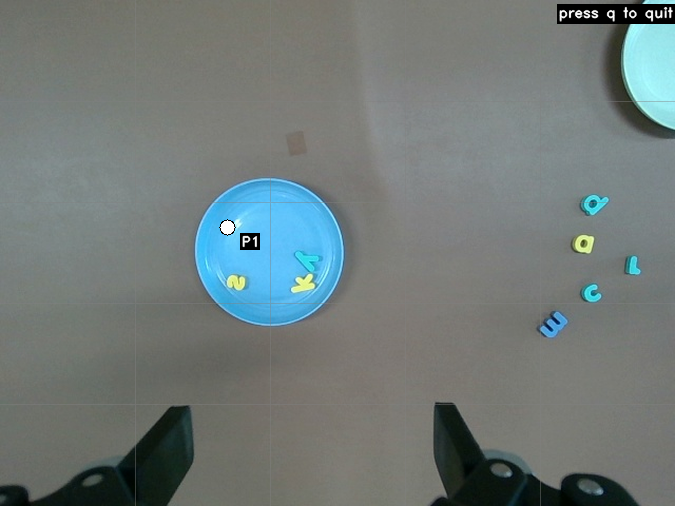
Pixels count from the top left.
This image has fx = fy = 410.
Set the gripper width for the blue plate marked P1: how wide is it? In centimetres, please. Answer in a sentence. Measured across, the blue plate marked P1 comes to 19.9 centimetres.
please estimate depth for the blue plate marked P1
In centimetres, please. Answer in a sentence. The distance between the camera and the blue plate marked P1 comes out to 55.9 centimetres.
